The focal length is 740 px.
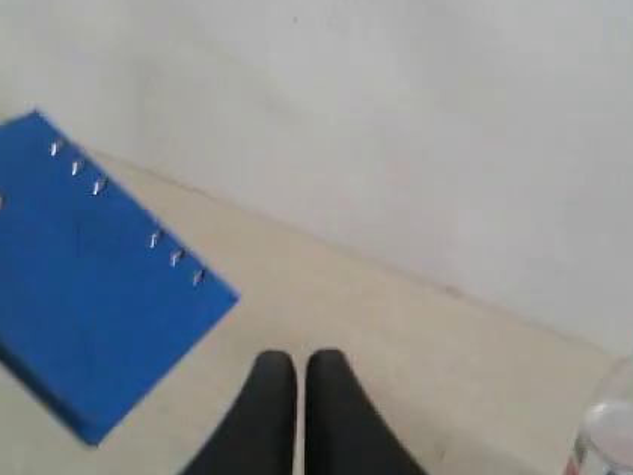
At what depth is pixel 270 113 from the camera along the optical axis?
2.813 feet

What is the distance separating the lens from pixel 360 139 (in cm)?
80.5

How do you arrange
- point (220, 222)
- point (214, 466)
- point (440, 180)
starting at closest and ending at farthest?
1. point (214, 466)
2. point (440, 180)
3. point (220, 222)

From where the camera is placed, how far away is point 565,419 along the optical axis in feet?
2.353

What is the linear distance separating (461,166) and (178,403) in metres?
0.363

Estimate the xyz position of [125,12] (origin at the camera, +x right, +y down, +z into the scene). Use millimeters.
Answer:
(-234, -275, 900)

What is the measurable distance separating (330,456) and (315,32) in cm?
72.0

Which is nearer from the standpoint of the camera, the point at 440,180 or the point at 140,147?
the point at 440,180

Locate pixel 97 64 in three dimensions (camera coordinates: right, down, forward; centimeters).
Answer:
(-29.1, -23.0, 97.7)

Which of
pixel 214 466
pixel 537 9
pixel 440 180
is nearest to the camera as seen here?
pixel 214 466

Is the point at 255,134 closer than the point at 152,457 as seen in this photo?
No

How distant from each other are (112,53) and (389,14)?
414 mm

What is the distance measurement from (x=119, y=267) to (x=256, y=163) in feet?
1.855

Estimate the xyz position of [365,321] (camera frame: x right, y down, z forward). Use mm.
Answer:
(54, 92, 817)

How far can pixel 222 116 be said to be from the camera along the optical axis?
90.2cm

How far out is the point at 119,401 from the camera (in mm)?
315

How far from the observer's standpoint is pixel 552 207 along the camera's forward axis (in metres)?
0.723

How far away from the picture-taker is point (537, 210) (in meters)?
0.734

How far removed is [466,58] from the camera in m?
0.690

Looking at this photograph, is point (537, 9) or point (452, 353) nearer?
point (537, 9)

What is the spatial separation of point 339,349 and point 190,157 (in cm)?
34.8

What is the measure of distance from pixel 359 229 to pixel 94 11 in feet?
1.427

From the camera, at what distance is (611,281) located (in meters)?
0.732
